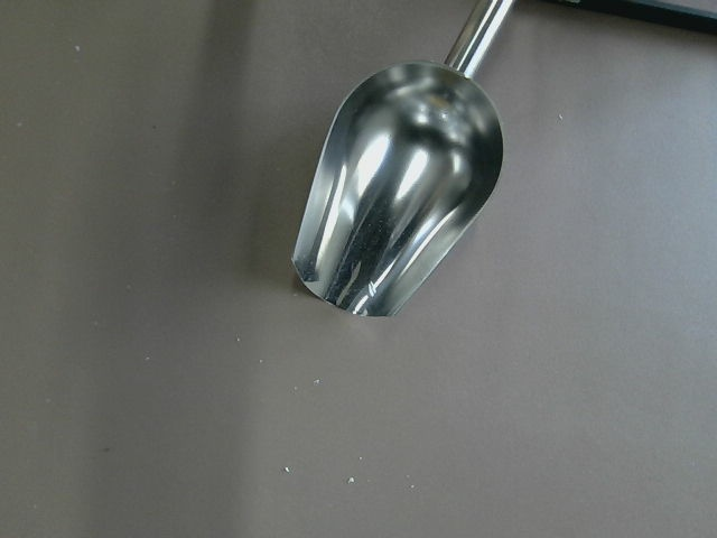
> Can you tell how far the metal scoop @ (398, 230) is from the camera?
29.9 cm
> Give the depth of point (114, 163) relative to the camera.
30.9 cm
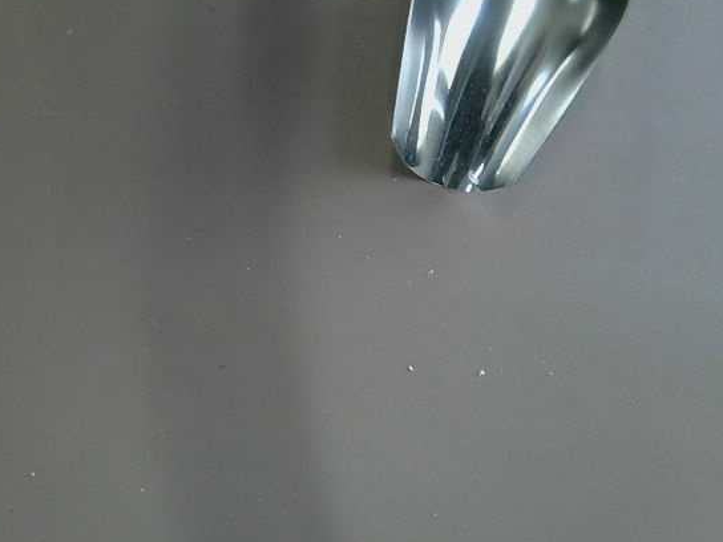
> Can you tell how far the metal scoop @ (503, 69) is from the camera?
30.6 cm
> Give the depth of point (193, 456) relative to the camera.
35.4 cm
